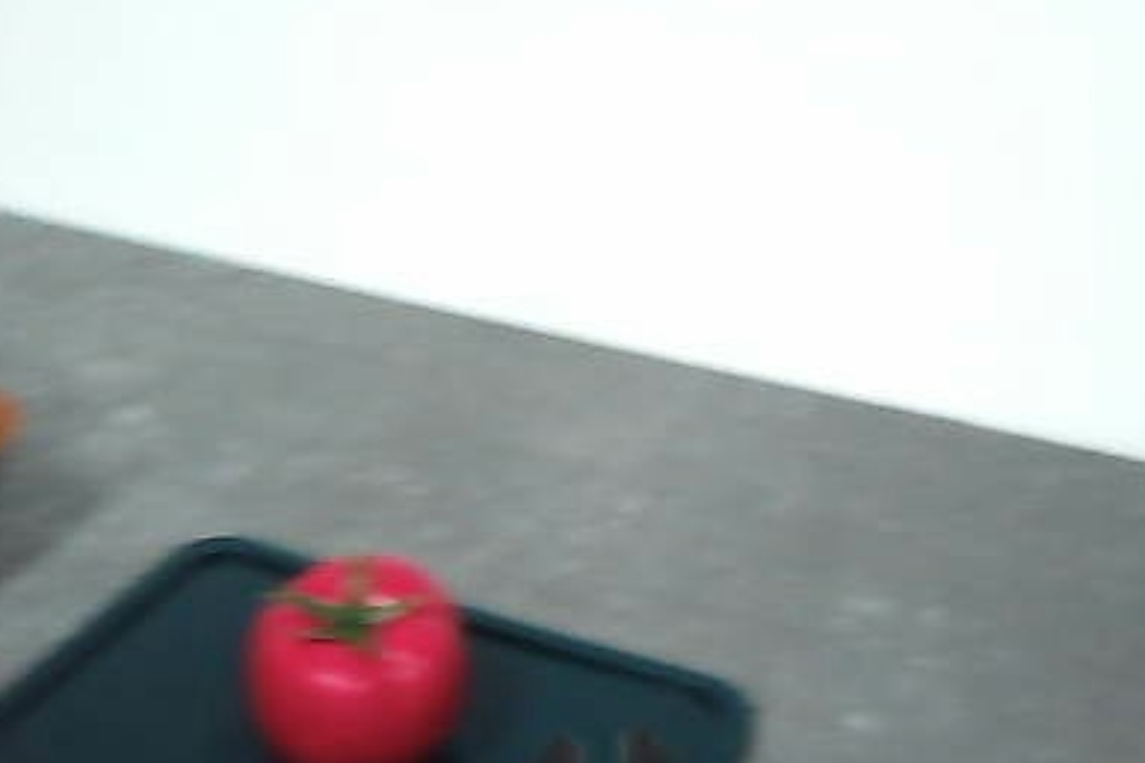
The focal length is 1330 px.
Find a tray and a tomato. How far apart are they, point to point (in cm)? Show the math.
Tray: at (119, 740), depth ≈ 49.2 cm
Tomato: at (356, 646), depth ≈ 45.3 cm
Gap across the image ≈ 10.2 cm
Depth gap = 49.2 − 45.3 = 3.9 cm
Total distance = √(gap across the image² + depth gap²) = √(10.2² + 3.9²) = 10.9 cm
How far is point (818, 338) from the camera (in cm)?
76.2
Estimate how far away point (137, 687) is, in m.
0.519
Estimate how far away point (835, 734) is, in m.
0.523
